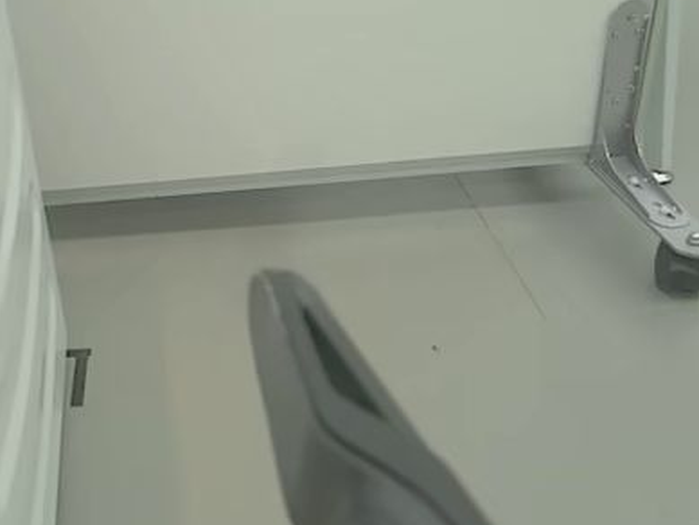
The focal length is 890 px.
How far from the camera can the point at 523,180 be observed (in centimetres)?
118.5

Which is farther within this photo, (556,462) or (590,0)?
(590,0)

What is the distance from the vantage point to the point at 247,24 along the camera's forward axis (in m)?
0.92

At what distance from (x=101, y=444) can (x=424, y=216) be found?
0.50 m

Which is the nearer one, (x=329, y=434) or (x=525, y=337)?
(x=329, y=434)

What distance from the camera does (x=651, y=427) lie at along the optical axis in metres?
0.84

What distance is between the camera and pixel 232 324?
92.7 centimetres

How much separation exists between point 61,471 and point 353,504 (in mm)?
712

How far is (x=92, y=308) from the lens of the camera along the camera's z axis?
3.100 ft

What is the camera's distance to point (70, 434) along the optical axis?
2.545 ft

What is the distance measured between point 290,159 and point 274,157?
18 millimetres

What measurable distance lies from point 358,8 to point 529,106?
0.717ft

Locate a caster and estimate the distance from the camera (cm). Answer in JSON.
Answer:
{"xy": [680, 263], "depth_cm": 96.7}

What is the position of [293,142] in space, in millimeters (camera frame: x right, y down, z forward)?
(-64, -132, 1003)

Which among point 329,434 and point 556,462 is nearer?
point 329,434

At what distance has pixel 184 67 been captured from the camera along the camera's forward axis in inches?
36.53

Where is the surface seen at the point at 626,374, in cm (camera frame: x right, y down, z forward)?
(22.6, 9.8, 89.0)

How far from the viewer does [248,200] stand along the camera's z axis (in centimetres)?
114.1
